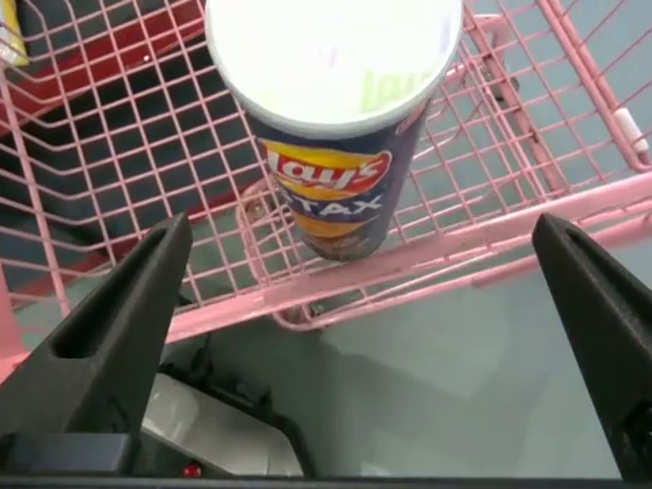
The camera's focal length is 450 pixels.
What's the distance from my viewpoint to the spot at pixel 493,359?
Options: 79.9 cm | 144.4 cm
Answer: 79.9 cm
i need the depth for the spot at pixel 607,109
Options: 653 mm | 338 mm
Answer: 338 mm
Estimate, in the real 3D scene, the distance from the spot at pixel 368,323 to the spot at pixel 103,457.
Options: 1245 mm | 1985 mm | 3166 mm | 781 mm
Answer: 781 mm
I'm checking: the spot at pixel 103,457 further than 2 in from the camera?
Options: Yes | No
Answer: Yes
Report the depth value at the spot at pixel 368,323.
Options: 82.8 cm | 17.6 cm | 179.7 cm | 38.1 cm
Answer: 82.8 cm
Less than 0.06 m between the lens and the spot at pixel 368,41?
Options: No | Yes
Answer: No
